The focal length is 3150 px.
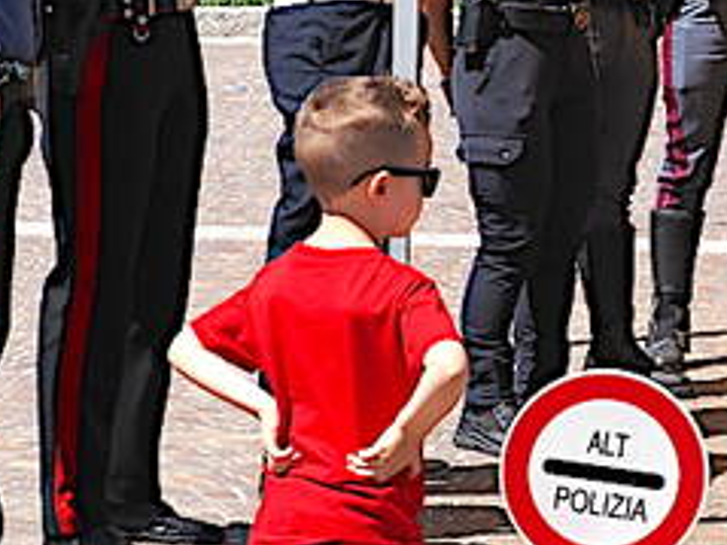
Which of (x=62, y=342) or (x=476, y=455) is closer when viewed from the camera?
(x=62, y=342)

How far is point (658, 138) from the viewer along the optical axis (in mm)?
17327

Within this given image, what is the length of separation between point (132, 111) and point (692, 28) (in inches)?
128

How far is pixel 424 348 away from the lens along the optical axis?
4.63 m

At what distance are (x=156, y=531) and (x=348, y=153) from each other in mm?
2884

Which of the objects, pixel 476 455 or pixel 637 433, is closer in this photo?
pixel 637 433

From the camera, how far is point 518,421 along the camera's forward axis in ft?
22.4

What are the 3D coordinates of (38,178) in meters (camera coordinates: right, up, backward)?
(-1.57, 0.46, -15.29)

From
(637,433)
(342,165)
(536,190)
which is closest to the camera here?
(342,165)

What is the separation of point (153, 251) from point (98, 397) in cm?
36

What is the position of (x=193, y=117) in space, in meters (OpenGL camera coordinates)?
(-0.38, 0.35, -7.04)

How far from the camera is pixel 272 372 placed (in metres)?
4.73

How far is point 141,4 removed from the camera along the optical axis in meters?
6.80

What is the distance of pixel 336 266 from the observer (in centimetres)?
471

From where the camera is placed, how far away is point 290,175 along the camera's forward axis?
7.48 meters

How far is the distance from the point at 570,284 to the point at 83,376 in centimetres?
189

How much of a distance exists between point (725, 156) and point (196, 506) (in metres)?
8.83

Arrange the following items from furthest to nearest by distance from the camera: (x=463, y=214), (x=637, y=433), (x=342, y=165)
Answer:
(x=463, y=214) → (x=637, y=433) → (x=342, y=165)

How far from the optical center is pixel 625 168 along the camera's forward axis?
364 inches

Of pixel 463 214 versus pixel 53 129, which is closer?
pixel 53 129

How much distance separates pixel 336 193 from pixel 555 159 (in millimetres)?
3595

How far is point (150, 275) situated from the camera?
716 centimetres

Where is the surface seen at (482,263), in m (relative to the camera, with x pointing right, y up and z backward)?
(0.31, 0.02, -8.24)
